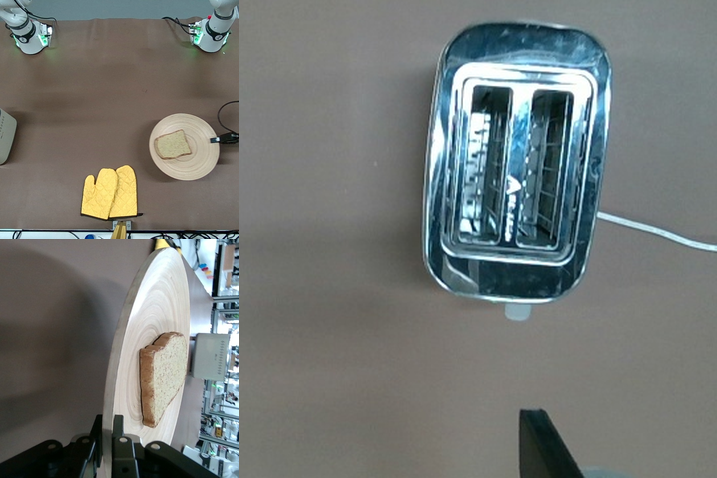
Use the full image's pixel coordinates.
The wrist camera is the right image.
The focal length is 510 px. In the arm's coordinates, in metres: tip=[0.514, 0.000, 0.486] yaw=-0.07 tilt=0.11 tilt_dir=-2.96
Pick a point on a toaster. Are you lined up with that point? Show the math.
Toaster: at (518, 199)
Going straight down, the gripper lands at: (423, 249)
Gap right in the image ≈ 0.086 m
Gap up in the image ≈ 0.046 m
Image right, in the arm's axes = (cos(yaw), sin(yaw)) = (cos(-0.07), sin(-0.07)) = (0.998, -0.070)
Image up, in the arm's axes = (-sin(yaw), cos(yaw)) = (0.070, 0.998)
Move = gap right × image right + gap up × image up = 0.086 × (0.998, -0.070) + 0.046 × (0.070, 0.998) = (0.089, 0.040) m
Target = tip + move = (0.514, 0.000) + (0.089, 0.040) = (0.603, 0.040) m
Length of the move = √(0.089² + 0.040²) = 0.098 m
Lined up (within 0.02 m)? 0.098 ≥ 0.02, so no
